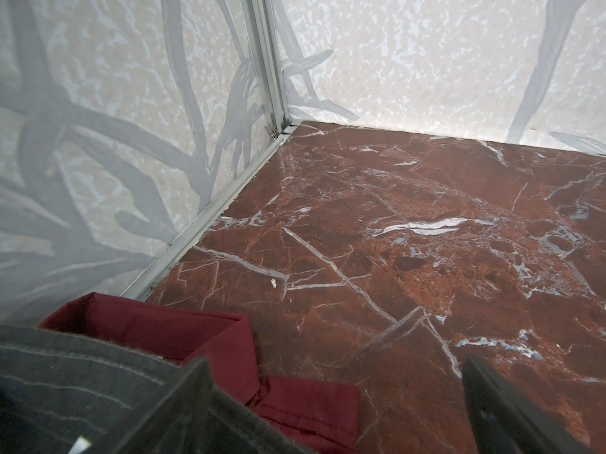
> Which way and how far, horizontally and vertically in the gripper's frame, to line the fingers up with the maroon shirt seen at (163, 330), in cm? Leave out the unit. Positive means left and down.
(11.3, 4.5)
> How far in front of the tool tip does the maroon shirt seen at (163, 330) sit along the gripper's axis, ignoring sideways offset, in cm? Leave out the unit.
6.1
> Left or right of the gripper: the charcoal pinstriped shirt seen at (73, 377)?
left
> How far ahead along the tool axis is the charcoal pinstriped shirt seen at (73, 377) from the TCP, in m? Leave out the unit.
0.009
